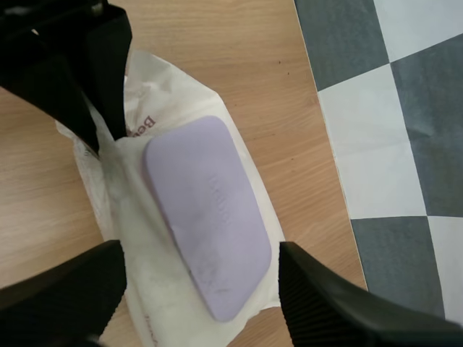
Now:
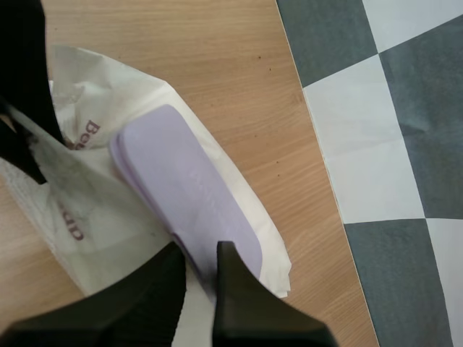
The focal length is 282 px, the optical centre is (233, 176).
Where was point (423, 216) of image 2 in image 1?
[425, 214]
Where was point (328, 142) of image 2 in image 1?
[339, 142]
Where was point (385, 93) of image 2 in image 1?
[394, 99]
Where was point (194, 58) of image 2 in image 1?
[221, 61]
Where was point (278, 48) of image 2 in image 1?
[296, 54]
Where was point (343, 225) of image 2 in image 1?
[350, 221]
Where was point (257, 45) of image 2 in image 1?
[278, 50]
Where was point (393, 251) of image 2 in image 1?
[396, 245]
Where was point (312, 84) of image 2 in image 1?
[327, 88]
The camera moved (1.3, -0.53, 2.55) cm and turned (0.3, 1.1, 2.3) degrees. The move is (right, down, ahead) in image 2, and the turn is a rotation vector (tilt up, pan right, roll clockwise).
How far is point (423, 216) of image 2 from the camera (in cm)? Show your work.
Match in image 1: (425, 214)
Lens distortion: small
With the camera's turn undone = (425, 214) rotated by (-0.3, -1.1, -2.3) degrees = (419, 207)
Parallax in y = 207 - 216 = -9 px, too small to triangulate
Depth by eye ≈ 25.4 cm
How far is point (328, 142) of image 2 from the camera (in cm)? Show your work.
Match in image 1: (339, 142)
Lens distortion: small
With the camera's turn undone = (339, 142) rotated by (-0.3, -1.1, -2.3) degrees = (331, 140)
Parallax in x = 331 - 328 = 3 px, too small to triangulate
Depth by eye ≈ 30.0 cm
